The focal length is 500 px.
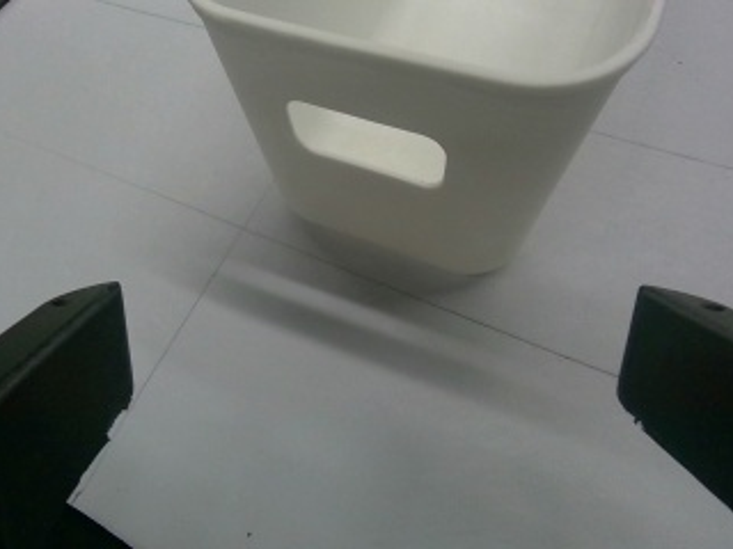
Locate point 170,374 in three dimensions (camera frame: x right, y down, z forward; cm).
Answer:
(-6.7, 3.4, 16.5)

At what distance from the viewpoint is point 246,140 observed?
20.7cm

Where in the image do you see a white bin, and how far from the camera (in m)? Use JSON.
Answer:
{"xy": [415, 216], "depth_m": 0.143}

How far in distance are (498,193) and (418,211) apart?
1.02 inches

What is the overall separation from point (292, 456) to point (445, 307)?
0.07 m

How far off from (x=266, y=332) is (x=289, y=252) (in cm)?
3.2

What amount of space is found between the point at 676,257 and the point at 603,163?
0.04m

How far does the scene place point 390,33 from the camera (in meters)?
0.23

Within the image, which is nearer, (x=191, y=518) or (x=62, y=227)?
(x=191, y=518)

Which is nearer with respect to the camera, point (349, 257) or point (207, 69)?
point (349, 257)

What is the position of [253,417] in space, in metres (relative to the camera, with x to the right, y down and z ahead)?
(-0.037, 0.046, 0.159)

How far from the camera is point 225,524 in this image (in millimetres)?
145

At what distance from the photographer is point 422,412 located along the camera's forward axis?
0.520 ft

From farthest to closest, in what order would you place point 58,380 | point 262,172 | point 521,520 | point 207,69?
point 207,69, point 262,172, point 521,520, point 58,380

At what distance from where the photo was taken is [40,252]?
0.615 feet

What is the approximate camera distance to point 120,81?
8.90 inches

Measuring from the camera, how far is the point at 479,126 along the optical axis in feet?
0.33

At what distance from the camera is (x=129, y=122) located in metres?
0.21
